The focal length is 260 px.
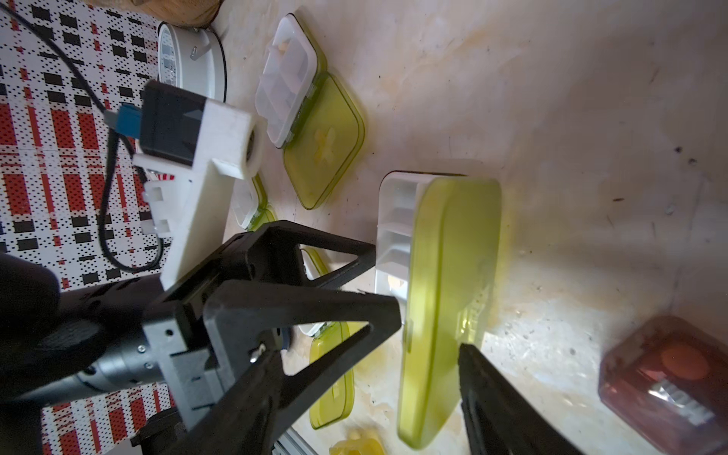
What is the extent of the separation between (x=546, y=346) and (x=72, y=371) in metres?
0.23

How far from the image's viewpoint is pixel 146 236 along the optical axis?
1.981ft

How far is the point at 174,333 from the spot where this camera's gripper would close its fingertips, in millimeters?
74

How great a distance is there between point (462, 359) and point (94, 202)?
760 millimetres

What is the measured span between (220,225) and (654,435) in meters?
0.21

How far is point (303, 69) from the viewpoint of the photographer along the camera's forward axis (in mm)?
212

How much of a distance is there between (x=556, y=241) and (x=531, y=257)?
0.042ft

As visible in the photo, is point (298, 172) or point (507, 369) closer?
point (507, 369)

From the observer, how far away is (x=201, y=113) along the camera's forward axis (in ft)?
0.37

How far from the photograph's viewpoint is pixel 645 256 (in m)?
0.10

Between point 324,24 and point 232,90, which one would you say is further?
point 232,90

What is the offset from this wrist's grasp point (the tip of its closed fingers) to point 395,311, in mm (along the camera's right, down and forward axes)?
(14, -12, 25)

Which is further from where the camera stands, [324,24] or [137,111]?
[324,24]

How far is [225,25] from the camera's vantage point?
33.6 centimetres

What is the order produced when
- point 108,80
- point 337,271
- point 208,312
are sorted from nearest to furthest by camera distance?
1. point 208,312
2. point 337,271
3. point 108,80

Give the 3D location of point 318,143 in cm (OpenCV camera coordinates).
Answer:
(-4.3, -6.7, 23.1)

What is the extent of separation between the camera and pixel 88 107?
1.721 ft

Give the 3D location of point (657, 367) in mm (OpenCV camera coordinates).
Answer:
(102, 47, 89)

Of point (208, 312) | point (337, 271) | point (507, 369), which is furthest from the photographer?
point (337, 271)

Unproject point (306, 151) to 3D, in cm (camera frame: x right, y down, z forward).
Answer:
(-5.6, -6.4, 24.2)

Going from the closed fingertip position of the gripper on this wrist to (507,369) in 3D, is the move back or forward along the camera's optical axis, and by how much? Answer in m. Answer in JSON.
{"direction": "forward", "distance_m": 0.049}

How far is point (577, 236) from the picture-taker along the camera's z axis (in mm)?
117

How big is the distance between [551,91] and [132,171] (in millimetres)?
773

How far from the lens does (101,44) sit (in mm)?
536

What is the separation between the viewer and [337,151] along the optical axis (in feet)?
0.70

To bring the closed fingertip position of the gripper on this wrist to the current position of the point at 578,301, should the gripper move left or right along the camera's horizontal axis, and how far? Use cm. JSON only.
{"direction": "right", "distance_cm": 10.0}

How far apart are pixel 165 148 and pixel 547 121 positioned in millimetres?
176
